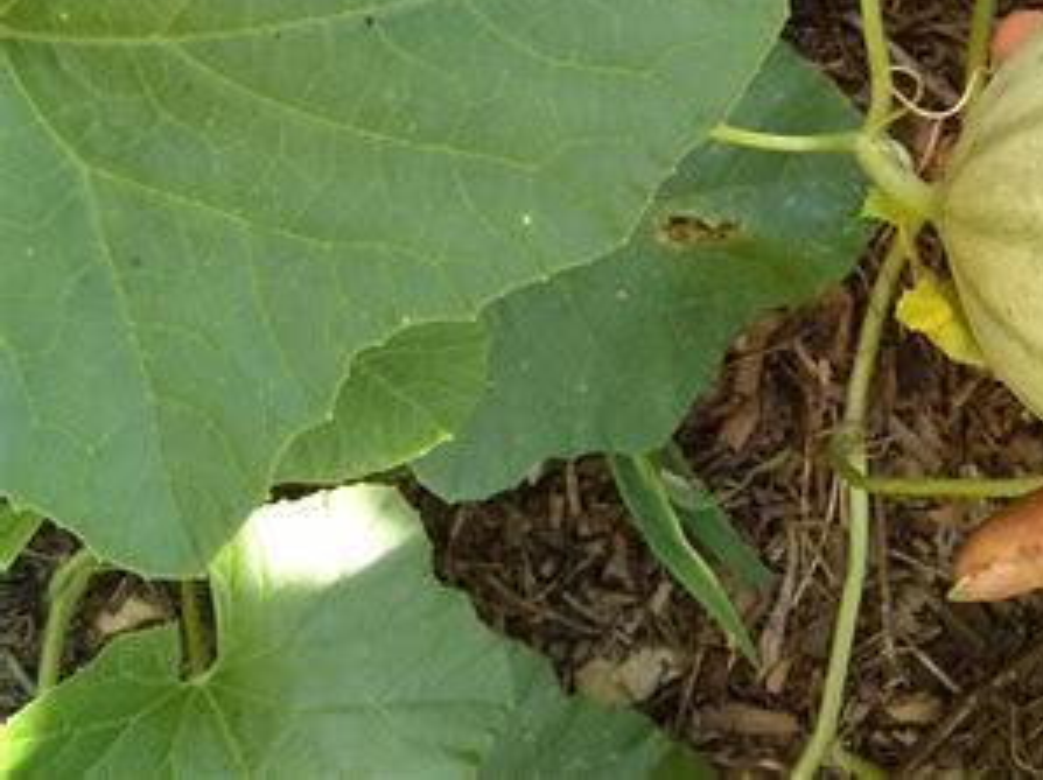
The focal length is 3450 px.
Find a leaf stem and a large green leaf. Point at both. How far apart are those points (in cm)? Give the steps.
Leaf stem: pixel (789, 141), depth ≈ 54.0 cm
Large green leaf: pixel (663, 299), depth ≈ 58.9 cm
Gap across the image ≈ 3.5 cm
Depth gap = 58.9 - 54.0 = 4.9 cm
Total distance = sqrt(gap across the image^2 + depth gap^2) = sqrt(3.5^2 + 4.9^2) = 6.0 cm
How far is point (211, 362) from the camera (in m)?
0.476
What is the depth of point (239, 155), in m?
0.480
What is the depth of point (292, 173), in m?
0.479
